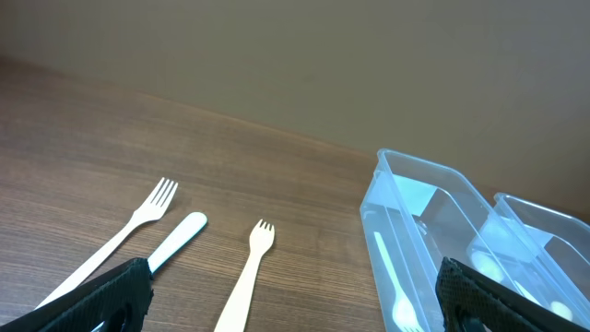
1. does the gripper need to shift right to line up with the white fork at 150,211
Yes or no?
No.
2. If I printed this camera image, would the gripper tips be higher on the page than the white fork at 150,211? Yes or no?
No.
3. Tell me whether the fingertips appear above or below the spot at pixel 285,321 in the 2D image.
In the 2D image, the fingertips are above the spot at pixel 285,321.
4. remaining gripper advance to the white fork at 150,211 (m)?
Close to 0.203 m.
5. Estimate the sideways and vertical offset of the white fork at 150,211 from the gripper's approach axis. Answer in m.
Move the gripper 0.159 m to the left and 0.117 m down.
